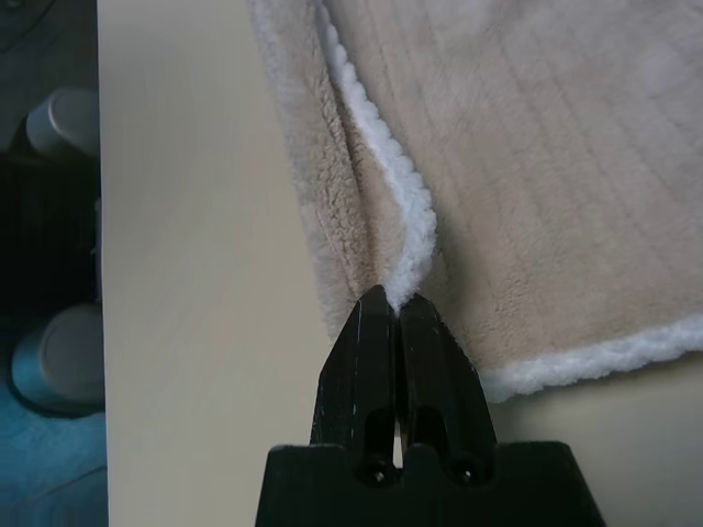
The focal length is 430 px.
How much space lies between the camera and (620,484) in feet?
0.432

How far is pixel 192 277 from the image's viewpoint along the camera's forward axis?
0.190m

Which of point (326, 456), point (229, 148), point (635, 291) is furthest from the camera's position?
point (229, 148)

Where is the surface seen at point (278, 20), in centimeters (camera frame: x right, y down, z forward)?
(-2.7, -10.0, 17.1)

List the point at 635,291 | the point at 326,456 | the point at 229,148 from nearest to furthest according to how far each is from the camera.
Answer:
the point at 326,456
the point at 635,291
the point at 229,148

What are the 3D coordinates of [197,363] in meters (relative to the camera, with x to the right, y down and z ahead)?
(-0.061, 0.040, 0.178)

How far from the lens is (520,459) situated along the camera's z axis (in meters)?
0.065

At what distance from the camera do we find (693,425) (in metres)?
0.131

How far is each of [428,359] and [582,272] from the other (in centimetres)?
7.2

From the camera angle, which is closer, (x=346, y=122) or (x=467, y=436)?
(x=467, y=436)

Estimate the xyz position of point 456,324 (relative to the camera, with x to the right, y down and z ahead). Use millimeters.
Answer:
(35, 18, 135)

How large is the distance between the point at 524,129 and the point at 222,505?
0.589ft

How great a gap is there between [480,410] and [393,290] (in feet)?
0.152

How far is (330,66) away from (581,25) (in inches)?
3.93

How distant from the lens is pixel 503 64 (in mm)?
166

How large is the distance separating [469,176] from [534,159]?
0.082 ft

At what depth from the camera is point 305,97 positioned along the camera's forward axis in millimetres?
163

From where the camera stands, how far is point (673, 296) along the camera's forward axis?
0.427ft

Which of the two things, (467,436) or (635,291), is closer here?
(467,436)

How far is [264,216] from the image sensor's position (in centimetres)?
19.0

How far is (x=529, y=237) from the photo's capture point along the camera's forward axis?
13.6 centimetres

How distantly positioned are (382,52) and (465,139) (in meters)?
0.051
